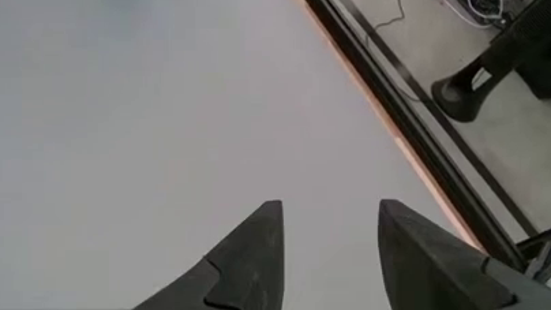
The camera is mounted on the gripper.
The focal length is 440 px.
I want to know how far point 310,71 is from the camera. 48.9 centimeters
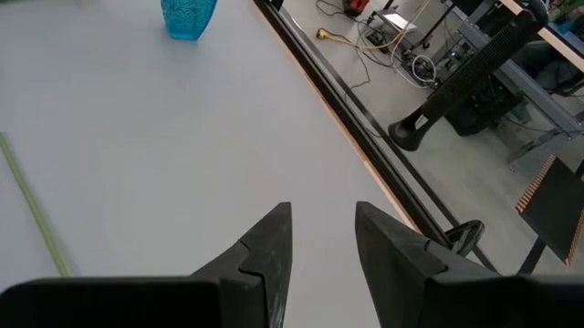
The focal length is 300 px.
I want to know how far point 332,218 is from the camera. 39.7 centimeters
